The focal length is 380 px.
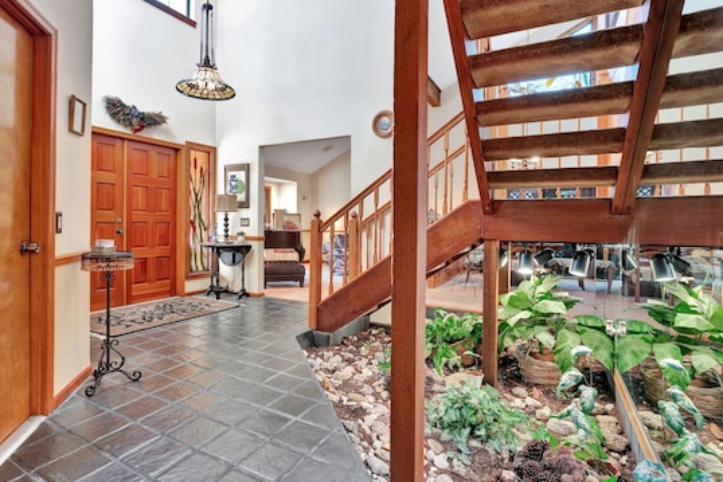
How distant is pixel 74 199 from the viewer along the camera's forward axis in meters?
2.08

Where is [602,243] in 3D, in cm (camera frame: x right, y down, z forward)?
(154, 1, 258)

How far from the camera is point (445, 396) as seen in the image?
229 cm

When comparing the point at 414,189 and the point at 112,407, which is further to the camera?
the point at 112,407

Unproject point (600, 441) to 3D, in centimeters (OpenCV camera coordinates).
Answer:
(118, 99, 203)

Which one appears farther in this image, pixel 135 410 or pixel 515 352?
pixel 515 352

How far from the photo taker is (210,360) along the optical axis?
269 cm

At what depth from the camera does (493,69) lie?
6.49 ft

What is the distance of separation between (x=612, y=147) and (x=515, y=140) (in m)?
0.49

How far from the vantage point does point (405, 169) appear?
1183 mm

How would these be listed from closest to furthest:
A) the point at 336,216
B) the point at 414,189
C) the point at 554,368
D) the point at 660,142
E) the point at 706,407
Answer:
the point at 414,189 → the point at 706,407 → the point at 660,142 → the point at 554,368 → the point at 336,216

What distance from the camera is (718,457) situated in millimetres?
1113

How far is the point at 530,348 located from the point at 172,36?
5.34 metres

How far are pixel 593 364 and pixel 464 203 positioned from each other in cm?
158

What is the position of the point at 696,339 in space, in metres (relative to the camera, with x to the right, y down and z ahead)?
(1.52, 0.44, 1.88)

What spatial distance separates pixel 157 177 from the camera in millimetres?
4635

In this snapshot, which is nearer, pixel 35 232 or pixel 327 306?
pixel 35 232

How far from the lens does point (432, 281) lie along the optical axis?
486 centimetres

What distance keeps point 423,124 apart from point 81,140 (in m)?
2.10

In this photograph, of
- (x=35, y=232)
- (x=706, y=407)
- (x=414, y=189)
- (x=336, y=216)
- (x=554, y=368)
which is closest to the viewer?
(x=414, y=189)

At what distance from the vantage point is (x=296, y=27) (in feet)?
15.9

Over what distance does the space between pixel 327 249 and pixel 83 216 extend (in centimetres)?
678

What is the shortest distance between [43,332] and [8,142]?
3.00 feet
